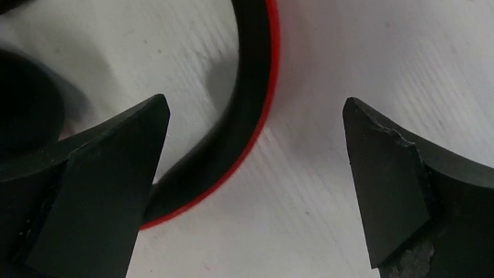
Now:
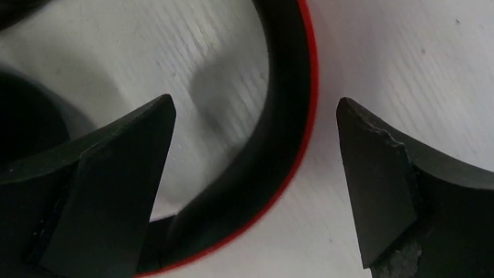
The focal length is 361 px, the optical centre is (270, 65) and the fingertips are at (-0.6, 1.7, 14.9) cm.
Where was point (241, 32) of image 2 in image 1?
[221, 12]
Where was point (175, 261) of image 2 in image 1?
[155, 219]
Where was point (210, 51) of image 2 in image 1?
[192, 30]
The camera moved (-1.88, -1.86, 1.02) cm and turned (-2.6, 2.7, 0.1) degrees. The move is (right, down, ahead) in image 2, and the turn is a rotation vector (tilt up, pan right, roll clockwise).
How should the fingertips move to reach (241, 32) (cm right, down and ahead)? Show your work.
Match in image 1: (221, 12)
Lens distortion: small
Corrected for the turn = (221, 12) rotated by (2.6, -2.7, -0.1) degrees = (203, -5)
Disparity in x = 203 − 241 = -38 px
Pixels from centre = 203 − 270 = -67 px
Depth = (focal length × move right − pixels from centre × move ahead) ÷ disparity = (361 × (-1.88) − (-67) × 1.02) ÷ (-38) = (-678.68 − (-68.34)) ÷ (-38) = -610.34 ÷ (-38) = 16.1 cm
Right of the camera = (x − centre x) × depth ÷ focal length = (241 − 270) × 16.1 ÷ 361 = -1.3 cm
Down from the camera = (y − centre y) × depth ÷ focal length = (32 − 65) × 16.1 ÷ 361 = -1.5 cm
Offset = (right, down, depth) − fingertips = (-1.3, -1.5, 16.1) − (-0.6, 1.7, 14.9) = (-0.7, -3.2, 1.2) cm
If I closed now, would that point be between the fingertips? no
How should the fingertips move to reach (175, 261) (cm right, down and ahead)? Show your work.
Match in image 1: (155, 219)
Lens distortion: small
Corrected for the turn = (155, 219) rotated by (2.6, -2.7, -0.1) degrees = (139, 203)
Disparity in y = 203 − 261 = -58 px
Pixels from centre = 203 − 65 = 138 px
Depth = (focal length × move down − pixels from centre × move ahead) ÷ disparity = (361 × (-1.86) − 138 × 1.02) ÷ (-58) = (-671.46 − 140.76) ÷ (-58) = -812.22 ÷ (-58) = 14.0 cm
Right of the camera = (x − centre x) × depth ÷ focal length = (175 − 270) × 14.0 ÷ 361 = -3.7 cm
Down from the camera = (y − centre y) × depth ÷ focal length = (261 − 65) × 14.0 ÷ 361 = 7.6 cm
Offset = (right, down, depth) − fingertips = (-3.7, 7.6, 14.0) − (-0.6, 1.7, 14.9) = (-3.1, 5.9, -0.9) cm
If I closed now, would that point be between the fingertips? no
